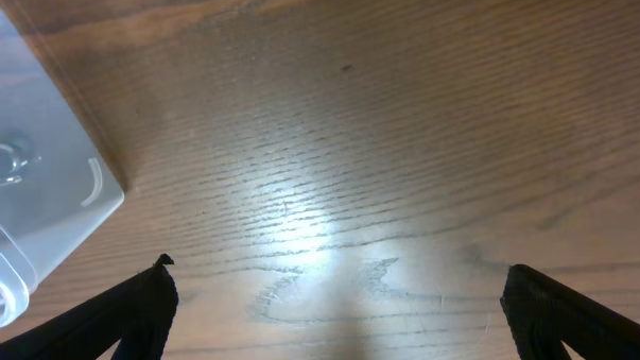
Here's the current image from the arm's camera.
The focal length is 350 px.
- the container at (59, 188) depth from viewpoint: 9 in
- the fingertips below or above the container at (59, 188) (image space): below
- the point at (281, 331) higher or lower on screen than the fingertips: lower
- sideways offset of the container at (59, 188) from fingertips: 8 in left
